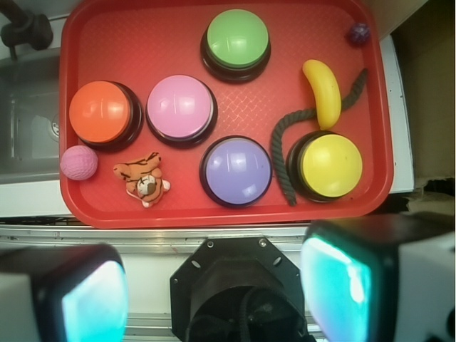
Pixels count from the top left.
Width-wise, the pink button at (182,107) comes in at 8 cm.
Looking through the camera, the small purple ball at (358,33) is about 27 cm away.
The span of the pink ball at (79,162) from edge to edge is 4 cm.
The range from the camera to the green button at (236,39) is 26 cm.
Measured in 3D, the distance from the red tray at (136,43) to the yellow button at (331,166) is 28 cm.
